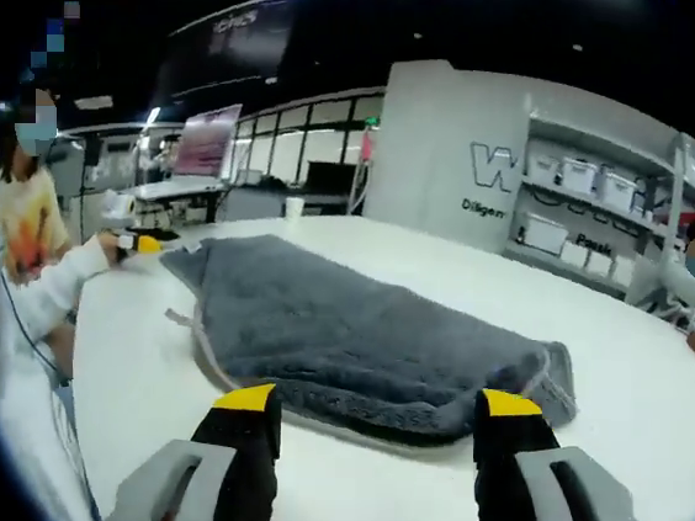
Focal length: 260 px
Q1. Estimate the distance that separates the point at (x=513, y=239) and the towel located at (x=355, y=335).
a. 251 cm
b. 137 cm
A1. a.

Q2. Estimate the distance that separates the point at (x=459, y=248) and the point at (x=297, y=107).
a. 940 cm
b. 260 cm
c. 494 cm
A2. c.

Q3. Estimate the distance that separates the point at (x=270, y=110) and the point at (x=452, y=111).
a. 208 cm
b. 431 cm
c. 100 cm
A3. b.

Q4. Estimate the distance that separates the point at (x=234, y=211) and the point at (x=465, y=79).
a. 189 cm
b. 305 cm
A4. b.

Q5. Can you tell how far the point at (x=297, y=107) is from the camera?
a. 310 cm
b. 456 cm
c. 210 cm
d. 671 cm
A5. b.

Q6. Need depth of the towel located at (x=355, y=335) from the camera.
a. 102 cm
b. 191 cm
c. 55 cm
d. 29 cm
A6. d.

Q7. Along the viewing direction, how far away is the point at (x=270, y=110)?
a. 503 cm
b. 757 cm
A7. a.

